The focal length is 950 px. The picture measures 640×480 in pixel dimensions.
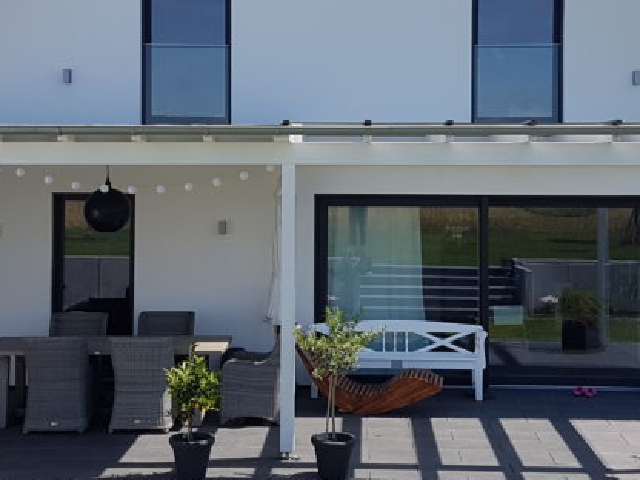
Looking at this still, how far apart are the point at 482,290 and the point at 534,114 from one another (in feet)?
7.22

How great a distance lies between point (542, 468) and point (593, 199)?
13.0 ft

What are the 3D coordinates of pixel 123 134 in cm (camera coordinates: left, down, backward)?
(178, -98, -871)

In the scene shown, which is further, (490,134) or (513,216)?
(513,216)

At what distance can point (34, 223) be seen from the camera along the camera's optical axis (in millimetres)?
11742

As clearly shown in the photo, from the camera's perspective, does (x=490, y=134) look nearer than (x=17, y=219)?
Yes

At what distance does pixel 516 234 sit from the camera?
37.4ft

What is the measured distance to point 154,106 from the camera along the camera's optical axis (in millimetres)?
11427

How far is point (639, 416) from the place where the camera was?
34.1 ft

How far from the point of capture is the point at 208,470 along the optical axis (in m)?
8.59

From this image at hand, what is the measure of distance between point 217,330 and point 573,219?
4493 mm

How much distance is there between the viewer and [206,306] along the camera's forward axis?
11668 mm

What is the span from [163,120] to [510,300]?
4687 mm

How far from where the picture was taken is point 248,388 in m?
9.86

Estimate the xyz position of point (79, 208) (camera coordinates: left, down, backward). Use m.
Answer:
(2.91, -0.41, -11.72)

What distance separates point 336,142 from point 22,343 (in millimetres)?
4013

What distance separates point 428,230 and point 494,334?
149 cm

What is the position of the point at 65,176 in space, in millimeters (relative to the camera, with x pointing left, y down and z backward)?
(3042, -788, -11525)

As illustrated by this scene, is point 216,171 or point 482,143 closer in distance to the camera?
point 482,143

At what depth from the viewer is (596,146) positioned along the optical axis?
9.35m

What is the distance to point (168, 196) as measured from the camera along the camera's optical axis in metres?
11.6
